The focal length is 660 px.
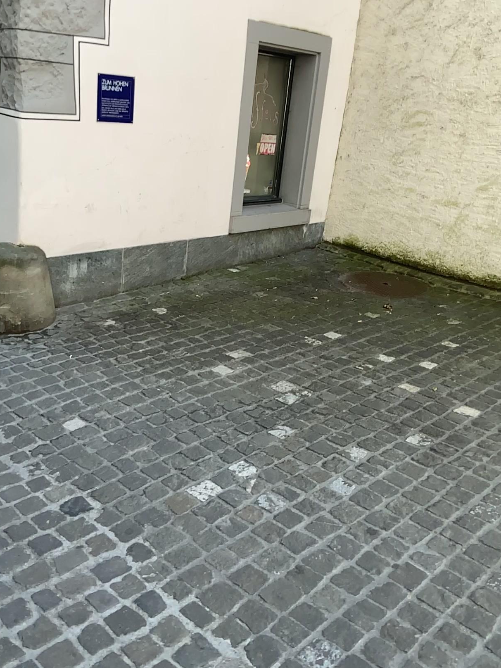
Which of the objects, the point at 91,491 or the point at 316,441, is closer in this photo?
the point at 91,491

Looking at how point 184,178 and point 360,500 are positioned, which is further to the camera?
point 184,178

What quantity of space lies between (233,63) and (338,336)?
220 cm

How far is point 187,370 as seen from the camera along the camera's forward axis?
3.42 metres

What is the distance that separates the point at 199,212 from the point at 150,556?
3257mm

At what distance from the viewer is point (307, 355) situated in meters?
3.71

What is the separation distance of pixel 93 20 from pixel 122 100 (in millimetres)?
470

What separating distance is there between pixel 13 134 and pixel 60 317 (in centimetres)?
110

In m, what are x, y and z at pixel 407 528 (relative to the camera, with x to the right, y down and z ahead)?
(0.53, 0.65, 2.25)

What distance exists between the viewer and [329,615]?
1.87m

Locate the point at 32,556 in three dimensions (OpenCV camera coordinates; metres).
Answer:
(-0.67, 0.68, 2.05)

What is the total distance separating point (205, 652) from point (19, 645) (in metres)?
0.48

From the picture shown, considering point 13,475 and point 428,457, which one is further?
point 428,457

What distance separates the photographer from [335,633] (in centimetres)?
181

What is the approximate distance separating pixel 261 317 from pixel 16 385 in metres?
1.66

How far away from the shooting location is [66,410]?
9.69 feet

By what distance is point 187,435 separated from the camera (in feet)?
9.14

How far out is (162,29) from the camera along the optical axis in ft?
13.6

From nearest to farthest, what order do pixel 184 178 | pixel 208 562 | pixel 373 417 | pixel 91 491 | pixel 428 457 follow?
pixel 208 562 → pixel 91 491 → pixel 428 457 → pixel 373 417 → pixel 184 178

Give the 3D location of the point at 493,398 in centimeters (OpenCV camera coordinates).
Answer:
(120, 32, 327)

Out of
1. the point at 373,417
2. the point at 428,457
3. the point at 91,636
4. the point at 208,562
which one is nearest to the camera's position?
the point at 91,636

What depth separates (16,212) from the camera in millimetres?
3804

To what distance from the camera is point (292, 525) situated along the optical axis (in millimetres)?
2244
